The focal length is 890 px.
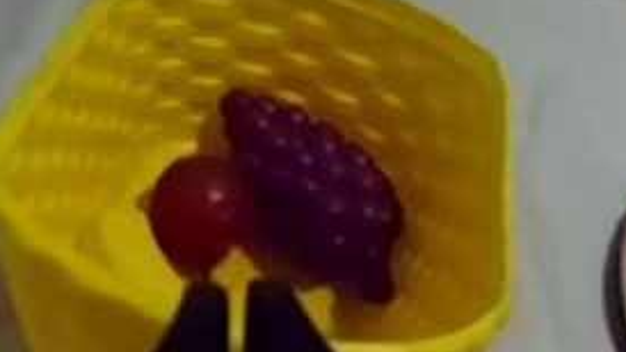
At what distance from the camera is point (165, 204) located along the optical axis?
40.6cm

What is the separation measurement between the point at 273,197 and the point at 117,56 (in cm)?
9.9

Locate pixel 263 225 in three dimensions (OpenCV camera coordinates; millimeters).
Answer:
(-24, 24, 426)

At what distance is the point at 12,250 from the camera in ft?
0.915

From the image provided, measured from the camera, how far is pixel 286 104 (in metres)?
0.466

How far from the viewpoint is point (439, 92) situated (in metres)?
0.435

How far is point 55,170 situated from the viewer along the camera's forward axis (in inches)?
14.16

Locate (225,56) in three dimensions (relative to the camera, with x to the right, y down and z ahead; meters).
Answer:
(-0.045, -0.062, 0.454)

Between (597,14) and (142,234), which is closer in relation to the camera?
(142,234)

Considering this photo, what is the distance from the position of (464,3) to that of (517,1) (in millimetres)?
52

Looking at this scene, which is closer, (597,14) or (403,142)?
(403,142)

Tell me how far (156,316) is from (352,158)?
19.8cm

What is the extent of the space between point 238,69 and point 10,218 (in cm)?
20.6

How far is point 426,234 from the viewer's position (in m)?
0.416

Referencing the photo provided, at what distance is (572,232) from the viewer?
0.496 metres

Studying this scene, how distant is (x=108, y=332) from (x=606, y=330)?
10.96 inches

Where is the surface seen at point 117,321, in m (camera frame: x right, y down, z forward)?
(-0.060, 0.046, 0.270)

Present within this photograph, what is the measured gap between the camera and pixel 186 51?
1.454ft

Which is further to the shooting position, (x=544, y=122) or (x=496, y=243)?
(x=544, y=122)

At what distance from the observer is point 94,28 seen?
375 mm

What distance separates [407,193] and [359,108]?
0.052 m
